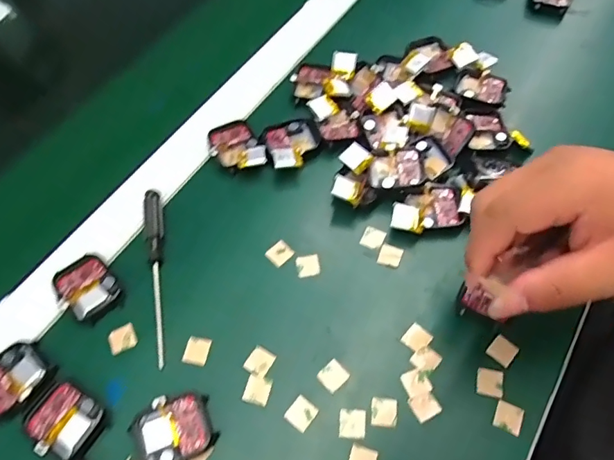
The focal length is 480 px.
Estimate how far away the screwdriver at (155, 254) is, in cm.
33.8
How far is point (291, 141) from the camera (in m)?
0.382
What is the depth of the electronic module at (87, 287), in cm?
33.3
